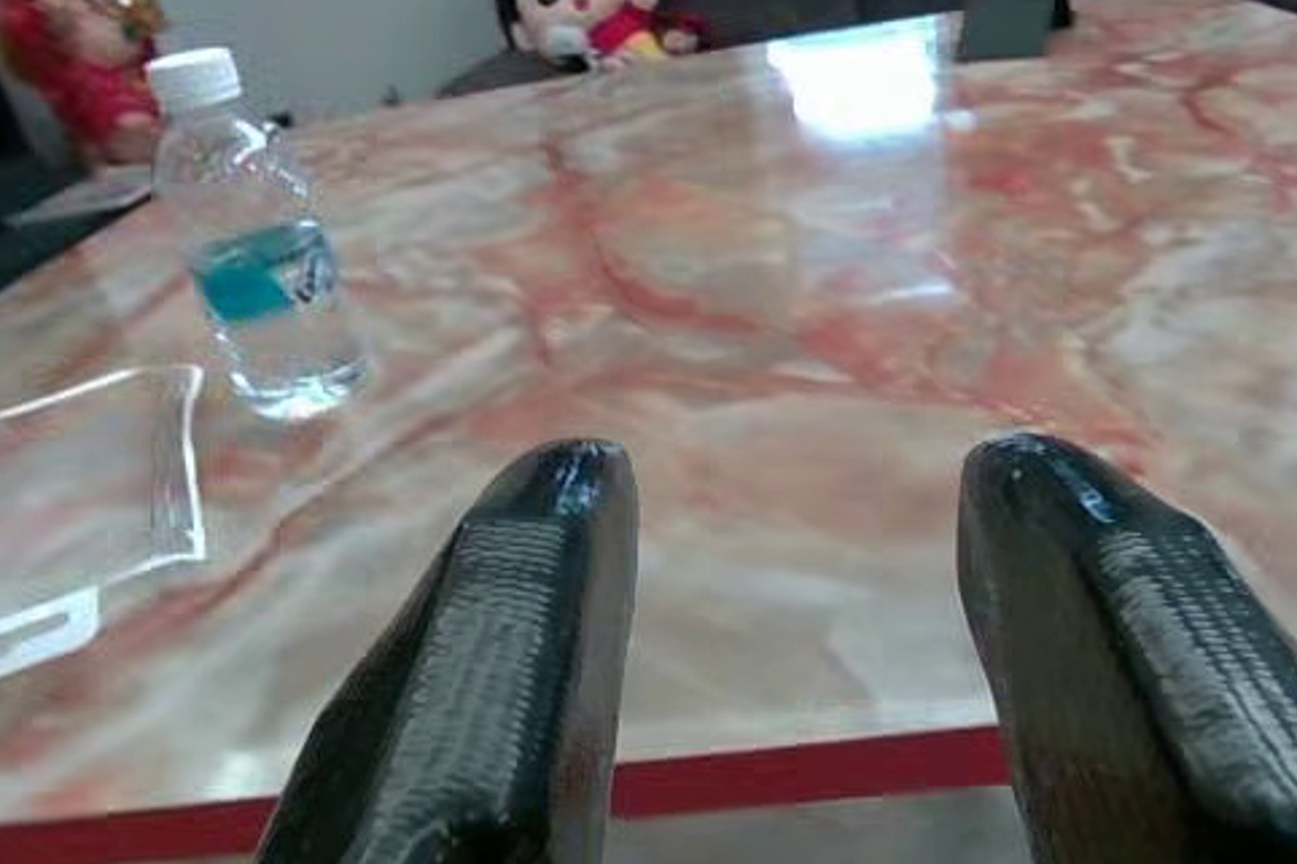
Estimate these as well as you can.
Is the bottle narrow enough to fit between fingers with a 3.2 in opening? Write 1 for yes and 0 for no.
1
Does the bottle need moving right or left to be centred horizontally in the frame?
right
